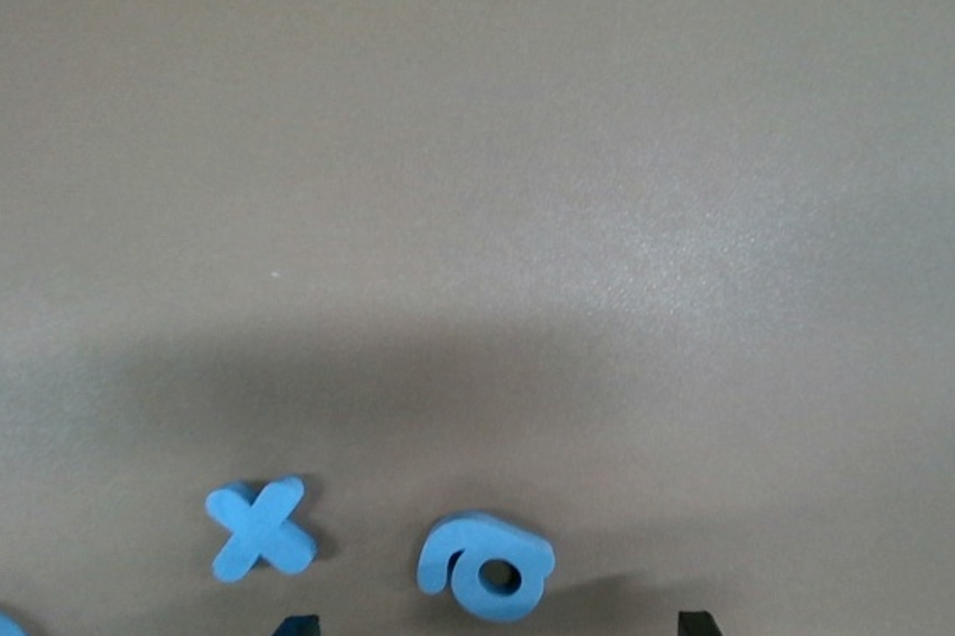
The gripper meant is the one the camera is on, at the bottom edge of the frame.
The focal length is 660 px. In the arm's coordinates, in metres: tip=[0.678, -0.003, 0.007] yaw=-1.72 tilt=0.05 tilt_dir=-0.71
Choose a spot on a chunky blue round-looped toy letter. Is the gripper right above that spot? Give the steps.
Chunky blue round-looped toy letter: at (468, 540)
Where the gripper would land: (499, 618)
Gap right in the picture ≈ -0.007 m
Gap up in the picture ≈ 0.021 m
Picture right, in the arm's axes = (cos(yaw), sin(yaw)) = (cos(-1.72), sin(-1.72)) = (-0.149, -0.989)
Picture up, in the arm's axes = (-sin(yaw), cos(yaw)) = (0.989, -0.149)
Move = gap right · picture right + gap up · picture up = -0.007 · (-0.149, -0.989) + 0.021 · (0.989, -0.149) = (0.022, 0.004) m
Target = tip + move = (0.678, -0.003) + (0.022, 0.004) = (0.700, 0.001) m
Distance to move = √(0.022² + 0.004²) = 0.022 m
Lined up (within 0.02 m)? 0.022 ≥ 0.02, so no
